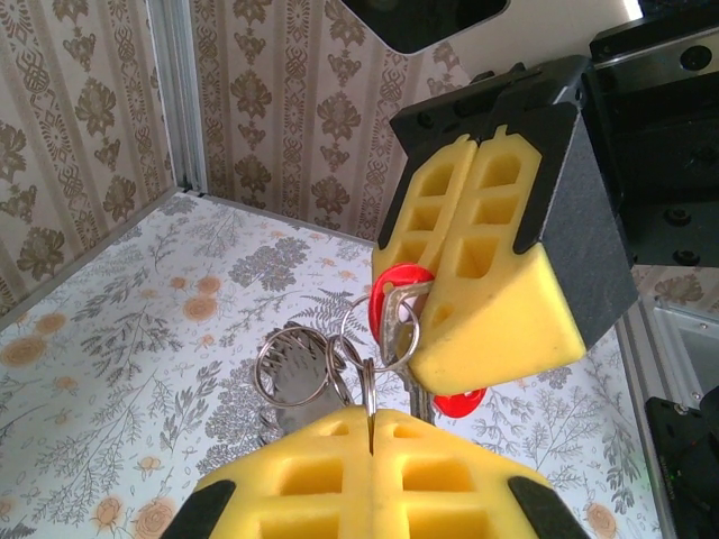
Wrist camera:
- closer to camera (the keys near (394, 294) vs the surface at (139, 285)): the keys near (394, 294)
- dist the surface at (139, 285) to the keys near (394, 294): 0.540 m
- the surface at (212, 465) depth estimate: 0.397 m
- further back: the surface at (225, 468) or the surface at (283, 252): the surface at (283, 252)
